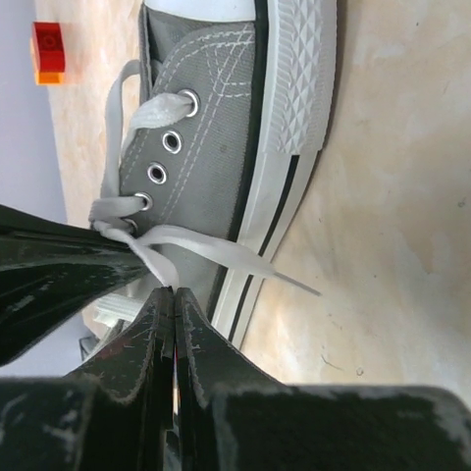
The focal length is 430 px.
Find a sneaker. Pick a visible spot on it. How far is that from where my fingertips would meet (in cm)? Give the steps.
Where the fingertips would meet: at (174, 297), depth ≈ 14.9 cm
Sneaker: at (212, 159), depth ≈ 14.7 cm
Forward = object depth − fingertip depth = 14.7 − 14.9 = -0.2 cm
Right of the fingertips ≈ 1.3 cm
Down from the fingertips ≈ -4.8 cm
Straight-line distance = √(forward² + right² + down²) = √((-0.2)² + 1.3² + (-4.8)²) = 5.0 cm
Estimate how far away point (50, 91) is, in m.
0.70
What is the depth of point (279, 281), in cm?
18.1
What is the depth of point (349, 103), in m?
0.13
